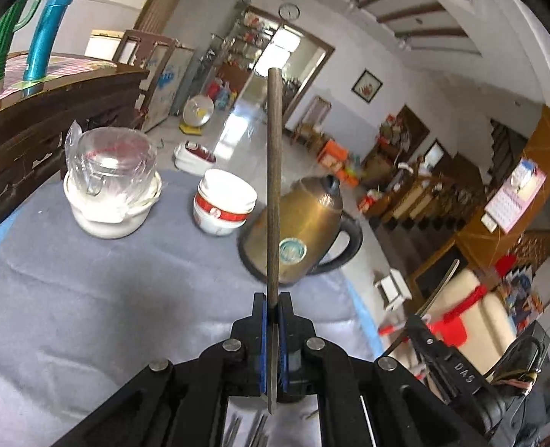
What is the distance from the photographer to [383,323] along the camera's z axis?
1.596m

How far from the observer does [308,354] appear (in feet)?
0.241

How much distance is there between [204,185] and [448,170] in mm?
6345

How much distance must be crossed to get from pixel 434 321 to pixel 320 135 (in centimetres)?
367.9

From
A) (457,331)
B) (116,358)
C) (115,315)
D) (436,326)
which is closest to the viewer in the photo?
(116,358)

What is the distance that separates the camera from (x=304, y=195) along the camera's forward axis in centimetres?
39.3

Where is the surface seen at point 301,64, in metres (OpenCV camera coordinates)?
(0.523, -3.081, 3.719)

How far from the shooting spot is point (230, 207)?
0.414 meters

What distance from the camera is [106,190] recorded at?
264 millimetres

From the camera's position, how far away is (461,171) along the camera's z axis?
423.3 centimetres

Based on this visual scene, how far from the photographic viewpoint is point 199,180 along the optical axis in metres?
0.606

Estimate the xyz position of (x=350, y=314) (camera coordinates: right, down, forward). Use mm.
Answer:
(185, 218, 518)

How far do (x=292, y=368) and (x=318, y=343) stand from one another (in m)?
0.014

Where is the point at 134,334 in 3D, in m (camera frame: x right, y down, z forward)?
(-0.194, 0.150, 0.252)

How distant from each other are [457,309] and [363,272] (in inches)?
37.83

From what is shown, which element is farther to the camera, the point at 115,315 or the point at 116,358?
the point at 115,315

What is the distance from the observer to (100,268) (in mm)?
286

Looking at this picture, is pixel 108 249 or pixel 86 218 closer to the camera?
pixel 86 218

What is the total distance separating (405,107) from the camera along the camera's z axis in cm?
395.8

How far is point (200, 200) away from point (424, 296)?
2322 millimetres

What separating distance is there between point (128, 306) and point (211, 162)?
1.533 meters

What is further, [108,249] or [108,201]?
[108,249]

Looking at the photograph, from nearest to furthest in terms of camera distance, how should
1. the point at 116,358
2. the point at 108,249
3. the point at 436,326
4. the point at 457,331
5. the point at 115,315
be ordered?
the point at 116,358 → the point at 115,315 → the point at 108,249 → the point at 457,331 → the point at 436,326
